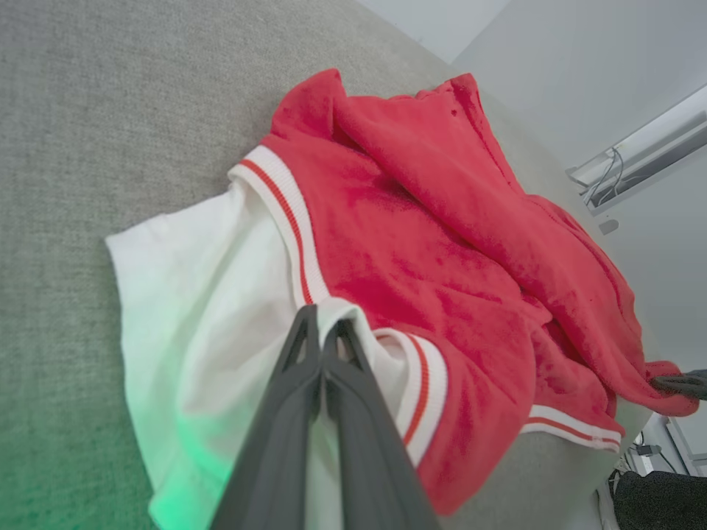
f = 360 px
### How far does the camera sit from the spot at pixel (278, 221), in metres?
0.128 m

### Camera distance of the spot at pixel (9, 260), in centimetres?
8.7 cm

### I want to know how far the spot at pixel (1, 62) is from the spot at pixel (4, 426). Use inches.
4.5 in

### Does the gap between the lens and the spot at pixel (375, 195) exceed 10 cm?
Yes

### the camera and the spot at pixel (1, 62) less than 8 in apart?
Yes

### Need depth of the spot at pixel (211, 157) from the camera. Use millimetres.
142 mm

